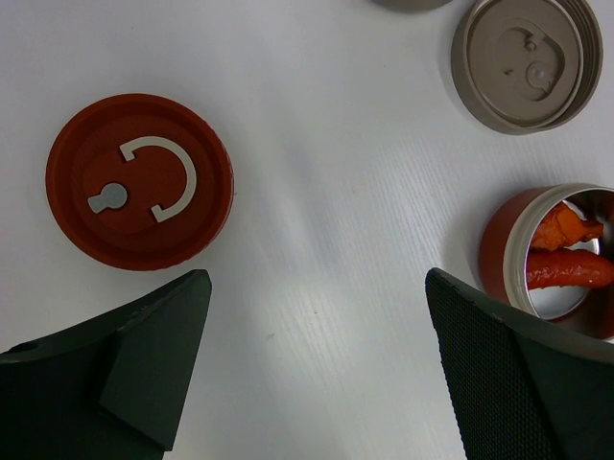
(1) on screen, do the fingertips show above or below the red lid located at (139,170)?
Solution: below
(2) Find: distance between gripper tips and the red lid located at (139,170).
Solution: roughly 157 millimetres
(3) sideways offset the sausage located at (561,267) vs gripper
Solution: right: 180 millimetres
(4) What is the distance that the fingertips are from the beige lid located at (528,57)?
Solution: roughly 270 millimetres
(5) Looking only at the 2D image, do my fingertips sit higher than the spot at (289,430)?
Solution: yes
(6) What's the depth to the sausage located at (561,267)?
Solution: roughly 269 millimetres
